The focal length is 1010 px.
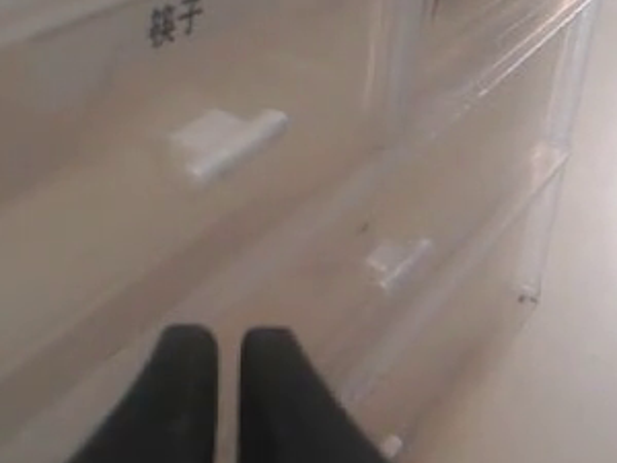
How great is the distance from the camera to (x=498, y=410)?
399mm

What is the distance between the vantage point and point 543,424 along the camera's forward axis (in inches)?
15.51

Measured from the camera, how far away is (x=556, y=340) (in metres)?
0.436

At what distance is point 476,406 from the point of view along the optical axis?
1.307 ft

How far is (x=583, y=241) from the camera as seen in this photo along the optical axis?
1.649 feet

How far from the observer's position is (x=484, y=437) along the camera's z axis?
15.19 inches

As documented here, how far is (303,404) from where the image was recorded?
0.094 m
